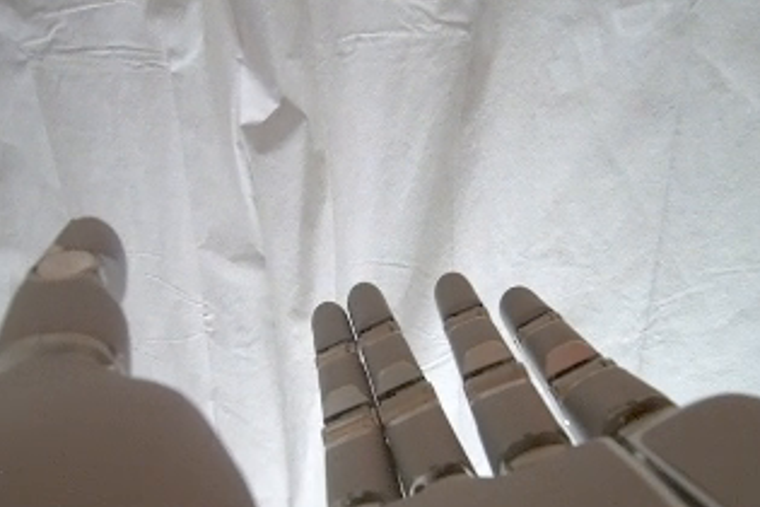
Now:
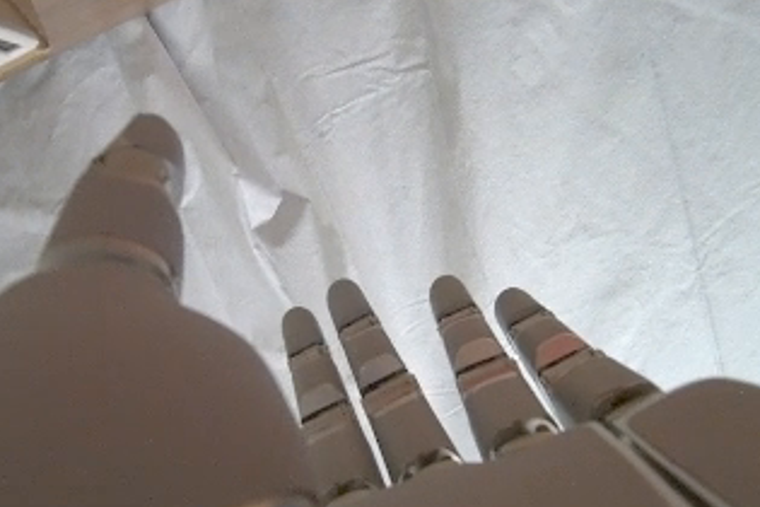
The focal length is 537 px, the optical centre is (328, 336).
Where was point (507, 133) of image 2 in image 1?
[521, 131]
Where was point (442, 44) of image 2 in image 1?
[491, 12]
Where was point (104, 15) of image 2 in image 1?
out of view
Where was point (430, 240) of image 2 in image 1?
[414, 207]
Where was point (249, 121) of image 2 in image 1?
[270, 8]
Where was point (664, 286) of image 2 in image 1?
[608, 334]
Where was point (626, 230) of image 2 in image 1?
[594, 269]
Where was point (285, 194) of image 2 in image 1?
[285, 102]
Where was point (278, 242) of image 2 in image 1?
[263, 149]
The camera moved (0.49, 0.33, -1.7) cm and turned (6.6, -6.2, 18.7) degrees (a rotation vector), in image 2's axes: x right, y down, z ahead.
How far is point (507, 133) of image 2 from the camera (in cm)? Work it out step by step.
Match in image 1: (521, 131)
Lens distortion: small, but non-square pixels can throw off triangulation
Depth by eye: about 58.4 cm
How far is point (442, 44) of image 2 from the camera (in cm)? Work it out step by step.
Match in image 1: (491, 12)
Lens distortion: small, but non-square pixels can throw off triangulation
Depth by eye: about 56.8 cm
